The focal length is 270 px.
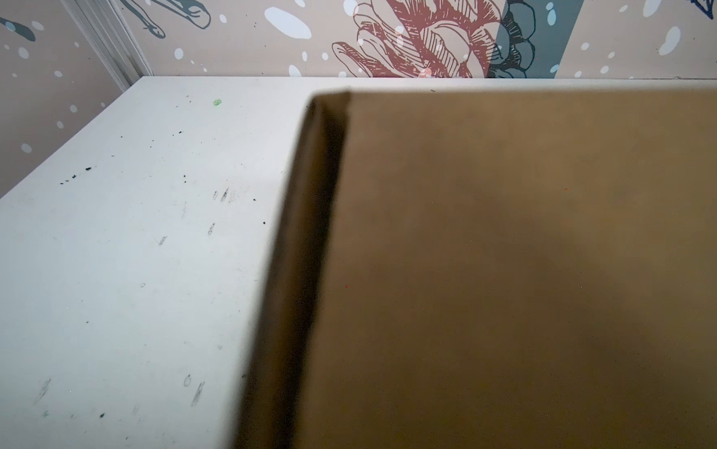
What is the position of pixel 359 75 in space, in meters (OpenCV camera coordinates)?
(0.001, -0.209, 0.413)

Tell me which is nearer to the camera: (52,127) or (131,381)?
(131,381)

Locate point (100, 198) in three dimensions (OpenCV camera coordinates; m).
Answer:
(-0.251, -0.023, 0.260)

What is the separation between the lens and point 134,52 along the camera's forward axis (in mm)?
420

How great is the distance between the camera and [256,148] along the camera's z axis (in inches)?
11.63

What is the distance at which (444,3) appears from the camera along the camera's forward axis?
34.4 cm

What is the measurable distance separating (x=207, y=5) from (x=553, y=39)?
462mm

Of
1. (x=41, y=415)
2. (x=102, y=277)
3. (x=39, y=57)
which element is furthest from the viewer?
(x=39, y=57)

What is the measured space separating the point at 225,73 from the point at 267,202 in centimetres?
30.9

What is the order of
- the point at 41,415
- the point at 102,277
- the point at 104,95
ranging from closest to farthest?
the point at 41,415 → the point at 102,277 → the point at 104,95

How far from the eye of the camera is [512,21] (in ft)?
1.14

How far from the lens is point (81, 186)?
27.2cm

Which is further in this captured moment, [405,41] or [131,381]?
[405,41]

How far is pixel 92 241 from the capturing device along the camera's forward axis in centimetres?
23.1

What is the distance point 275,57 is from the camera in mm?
410

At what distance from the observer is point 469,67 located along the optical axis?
38.9cm

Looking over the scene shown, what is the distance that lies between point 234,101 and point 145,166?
0.435ft

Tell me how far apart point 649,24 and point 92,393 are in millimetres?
622

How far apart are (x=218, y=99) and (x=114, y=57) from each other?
214mm

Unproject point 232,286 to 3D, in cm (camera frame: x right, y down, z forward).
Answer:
(-9.3, 4.2, 20.1)

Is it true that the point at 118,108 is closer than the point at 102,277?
No

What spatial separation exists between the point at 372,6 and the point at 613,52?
1.021ft

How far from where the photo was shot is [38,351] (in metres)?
0.18
